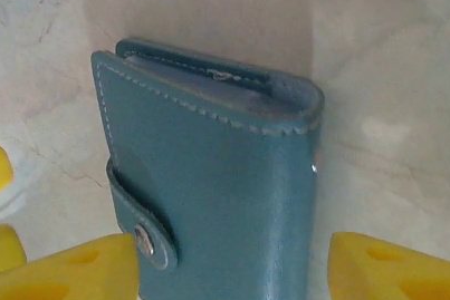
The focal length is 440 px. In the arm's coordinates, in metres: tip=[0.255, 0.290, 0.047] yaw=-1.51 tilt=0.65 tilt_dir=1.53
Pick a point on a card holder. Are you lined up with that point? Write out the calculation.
Card holder: pixel (211, 136)
Going straight down, the gripper lands at: (259, 228)
Gap right in the image ≈ -0.014 m
Gap up in the image ≈ 0.020 m
Image right, in the arm's axes = (cos(yaw), sin(yaw)) = (cos(-1.51), sin(-1.51)) = (0.061, -0.998)
Image up, in the arm's axes = (-sin(yaw), cos(yaw)) = (0.998, 0.061)
Move = gap right × image right + gap up × image up = -0.014 × (0.061, -0.998) + 0.020 × (0.998, 0.061) = (0.019, 0.015) m
Goal = tip + move = (0.255, 0.290) + (0.019, 0.015) = (0.274, 0.305) m
Length of the move = √(0.019² + 0.015²) = 0.024 m
Lined up (within 0.02 m)? 0.024 ≥ 0.02, so no
